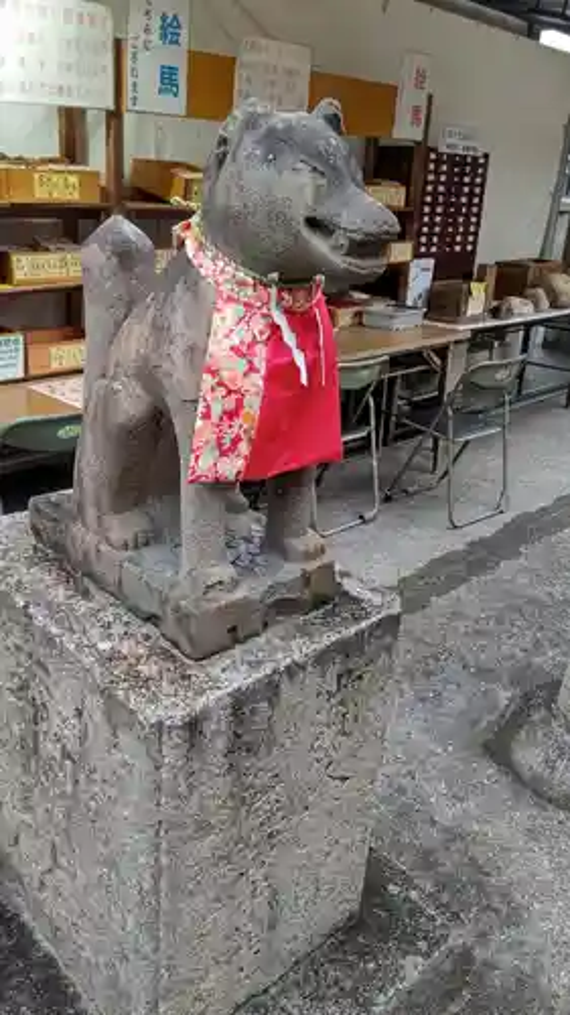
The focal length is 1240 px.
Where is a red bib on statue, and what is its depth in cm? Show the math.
Position in the image: (262, 376)
Edge pixels: (191, 224), (272, 476)
Apparent size = √((272 − 191)² + (476 − 224)²) = 265 px
Real size ≈ 33.8 cm
Distance = focal length × real size ÷ apparent size = 1240 × 33.8 ÷ 265 = 158.2 cm
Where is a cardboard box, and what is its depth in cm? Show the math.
Position in the image: (167, 179)
Edge pixels: (130, 169), (201, 189)
Apparent size = √((201 − 130)² + (189 − 169)²) = 74 px
Real size ≈ 22.9 cm
Distance = focal length × real size ÷ apparent size = 1240 × 22.9 ÷ 74 = 383.7 cm
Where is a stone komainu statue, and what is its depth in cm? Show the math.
Position in the image: (224, 370)
Edge pixels: (167, 634), (289, 114)
Apparent size = √((289 − 167)² + (634 − 114)²) = 534 px
Real size ≈ 68.9 cm
Distance = focal length × real size ÷ apparent size = 1240 × 68.9 ÷ 534 = 160.0 cm
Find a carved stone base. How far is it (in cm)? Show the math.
Position in the image: (165, 591)
Edge pixels: (35, 534), (331, 599)
Apparent size = √((331 − 35)² + (599 − 534)²) = 303 px
Real size ≈ 42.5 cm
Distance = focal length × real size ÷ apparent size = 1240 × 42.5 ÷ 303 = 173.9 cm
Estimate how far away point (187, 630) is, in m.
1.66
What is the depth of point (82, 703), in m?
1.70
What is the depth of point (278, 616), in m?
1.77
